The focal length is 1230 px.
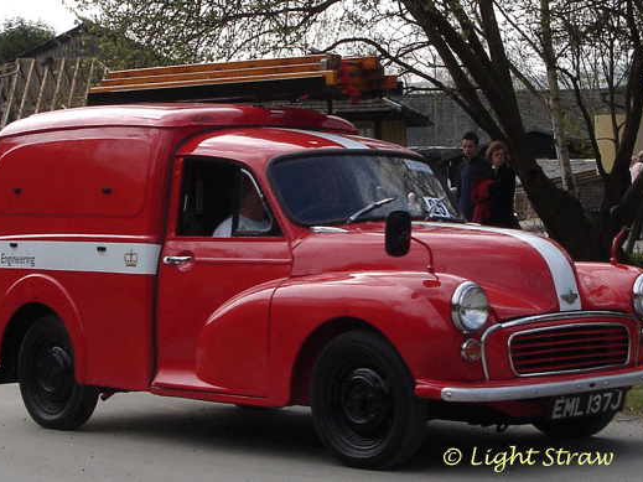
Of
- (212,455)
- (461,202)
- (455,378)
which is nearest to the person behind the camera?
(455,378)

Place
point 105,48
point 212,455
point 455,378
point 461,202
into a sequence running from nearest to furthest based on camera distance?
point 455,378, point 212,455, point 461,202, point 105,48

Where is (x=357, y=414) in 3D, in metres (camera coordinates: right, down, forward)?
(0.19, 0.94, 6.65)

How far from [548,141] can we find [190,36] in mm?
34840

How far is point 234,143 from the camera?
7900 millimetres

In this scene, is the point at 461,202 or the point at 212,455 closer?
the point at 212,455

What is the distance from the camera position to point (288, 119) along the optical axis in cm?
855

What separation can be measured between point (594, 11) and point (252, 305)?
8999mm

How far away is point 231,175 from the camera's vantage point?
7.85m

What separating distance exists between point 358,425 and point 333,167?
5.98 ft

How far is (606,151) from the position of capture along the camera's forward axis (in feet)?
143

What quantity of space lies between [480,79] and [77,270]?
7.67 metres

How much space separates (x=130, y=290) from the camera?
807 cm

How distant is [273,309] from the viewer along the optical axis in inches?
278

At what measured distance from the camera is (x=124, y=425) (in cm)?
892

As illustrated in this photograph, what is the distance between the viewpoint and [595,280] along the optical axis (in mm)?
7209

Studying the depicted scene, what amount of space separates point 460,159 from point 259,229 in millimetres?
26045

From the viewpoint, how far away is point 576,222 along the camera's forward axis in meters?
15.6

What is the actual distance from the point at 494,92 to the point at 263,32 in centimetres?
320

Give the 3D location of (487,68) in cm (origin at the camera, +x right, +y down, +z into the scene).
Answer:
(210, -218, 1549)

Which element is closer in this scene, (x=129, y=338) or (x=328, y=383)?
(x=328, y=383)

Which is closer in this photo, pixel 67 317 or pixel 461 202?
pixel 67 317

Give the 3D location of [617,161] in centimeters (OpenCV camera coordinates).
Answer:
(394, -105, 1631)
